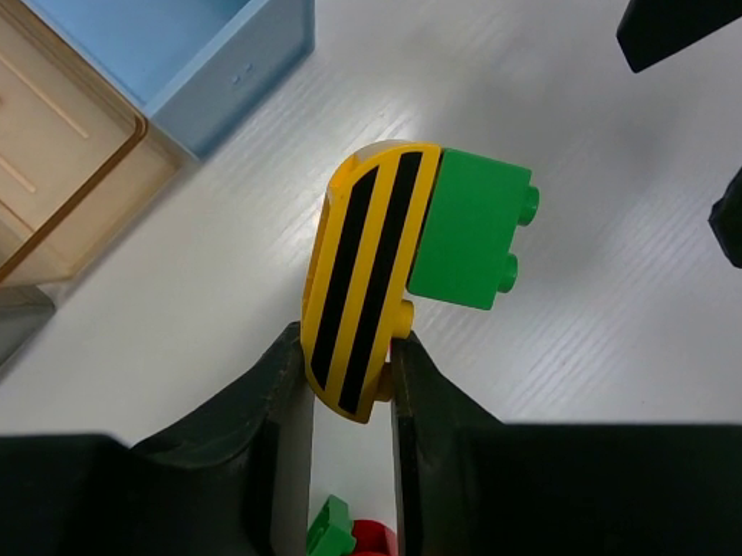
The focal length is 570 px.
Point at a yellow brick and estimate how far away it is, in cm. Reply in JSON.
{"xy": [364, 267], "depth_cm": 11.8}
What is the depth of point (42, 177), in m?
0.238
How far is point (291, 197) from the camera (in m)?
0.249
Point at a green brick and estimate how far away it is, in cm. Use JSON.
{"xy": [473, 232], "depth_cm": 11.7}
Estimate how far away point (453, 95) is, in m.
0.257
